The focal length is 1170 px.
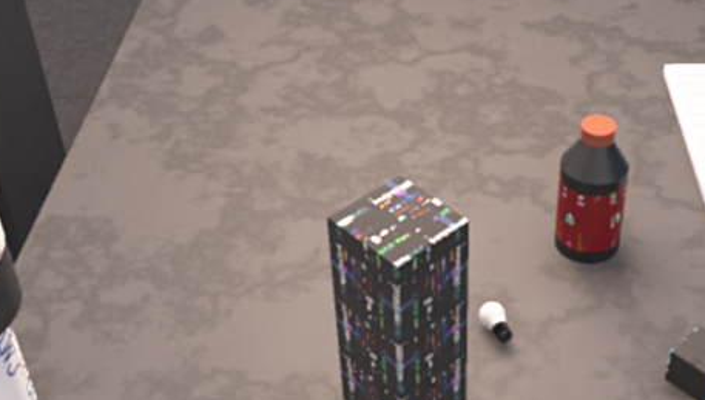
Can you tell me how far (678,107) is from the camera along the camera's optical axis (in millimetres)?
1242

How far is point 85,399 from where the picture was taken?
98.3 cm

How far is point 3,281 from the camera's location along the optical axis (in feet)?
2.112

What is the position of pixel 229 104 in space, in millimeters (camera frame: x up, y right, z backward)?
(105, -135, -1306)

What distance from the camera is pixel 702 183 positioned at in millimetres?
1139

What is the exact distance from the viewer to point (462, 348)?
2.975 feet

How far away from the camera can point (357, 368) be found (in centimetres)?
91.5

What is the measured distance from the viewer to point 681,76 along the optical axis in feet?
4.189

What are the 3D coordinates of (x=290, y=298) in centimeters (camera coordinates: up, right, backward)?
(-8.9, -5.5, -106.1)

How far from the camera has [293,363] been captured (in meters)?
0.999

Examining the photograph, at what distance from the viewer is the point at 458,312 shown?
0.879 metres

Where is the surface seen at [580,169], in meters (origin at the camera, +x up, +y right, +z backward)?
(0.027, 0.201, -1.018)
